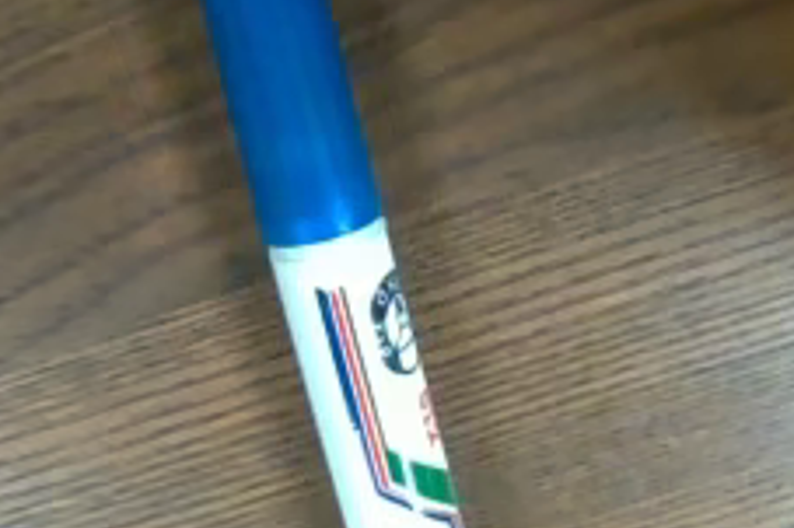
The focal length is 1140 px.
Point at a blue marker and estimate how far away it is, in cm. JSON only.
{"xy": [274, 29], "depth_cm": 13.0}
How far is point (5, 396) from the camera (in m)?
0.155
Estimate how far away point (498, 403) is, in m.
0.156
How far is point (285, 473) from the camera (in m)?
0.158
